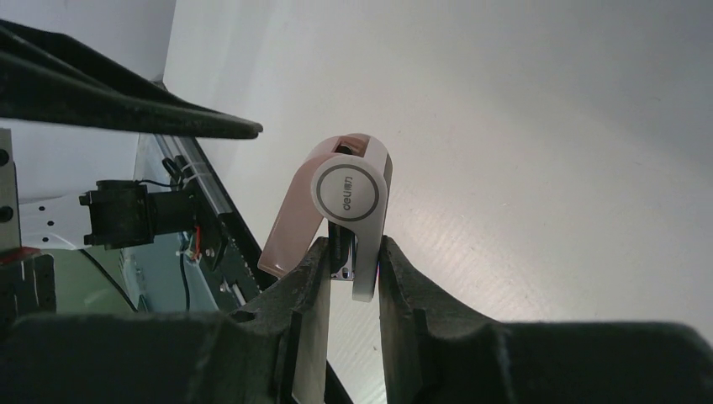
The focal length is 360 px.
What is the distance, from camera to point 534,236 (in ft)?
0.694

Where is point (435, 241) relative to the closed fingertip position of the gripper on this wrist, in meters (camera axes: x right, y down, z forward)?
(0.057, 0.011, 0.111)

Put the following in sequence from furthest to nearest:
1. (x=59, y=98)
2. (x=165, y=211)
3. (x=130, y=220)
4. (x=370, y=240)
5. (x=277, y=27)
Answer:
(x=165, y=211) → (x=130, y=220) → (x=277, y=27) → (x=370, y=240) → (x=59, y=98)

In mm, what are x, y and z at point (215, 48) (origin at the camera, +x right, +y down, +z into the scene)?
(-193, -206, 480)

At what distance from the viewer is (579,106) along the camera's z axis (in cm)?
19.0

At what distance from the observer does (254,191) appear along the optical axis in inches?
17.21

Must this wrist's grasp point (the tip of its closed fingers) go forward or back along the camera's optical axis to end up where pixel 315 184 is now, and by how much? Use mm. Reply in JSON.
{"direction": "back", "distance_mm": 30}

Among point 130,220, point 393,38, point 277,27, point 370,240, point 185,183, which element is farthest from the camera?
point 185,183

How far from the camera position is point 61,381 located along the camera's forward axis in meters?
0.030

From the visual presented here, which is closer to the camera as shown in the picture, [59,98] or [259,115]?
[59,98]

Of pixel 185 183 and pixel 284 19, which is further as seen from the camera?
pixel 185 183

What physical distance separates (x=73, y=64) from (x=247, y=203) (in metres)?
0.339

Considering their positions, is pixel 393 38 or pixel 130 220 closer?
pixel 393 38

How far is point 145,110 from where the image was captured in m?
0.094

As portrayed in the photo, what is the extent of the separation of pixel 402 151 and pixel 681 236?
0.555 ft

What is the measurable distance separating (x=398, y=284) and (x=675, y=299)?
16.0cm

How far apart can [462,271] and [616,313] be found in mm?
89

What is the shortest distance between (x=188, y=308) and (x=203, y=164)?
0.829ft

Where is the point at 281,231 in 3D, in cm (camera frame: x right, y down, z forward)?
(-2.9, 1.1, 13.4)

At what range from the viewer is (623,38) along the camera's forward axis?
0.572 ft

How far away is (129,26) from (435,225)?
64.1 centimetres

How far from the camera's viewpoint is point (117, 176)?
2.531 feet

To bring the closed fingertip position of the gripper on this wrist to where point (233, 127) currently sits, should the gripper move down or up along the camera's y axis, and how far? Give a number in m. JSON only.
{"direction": "up", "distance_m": 0.040}

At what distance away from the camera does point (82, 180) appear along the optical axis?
28.89 inches

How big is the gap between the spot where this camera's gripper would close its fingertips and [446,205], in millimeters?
120

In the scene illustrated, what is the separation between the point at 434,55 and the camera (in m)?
0.249

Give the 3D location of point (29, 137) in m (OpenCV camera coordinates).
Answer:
(-0.583, -0.114, 0.632)
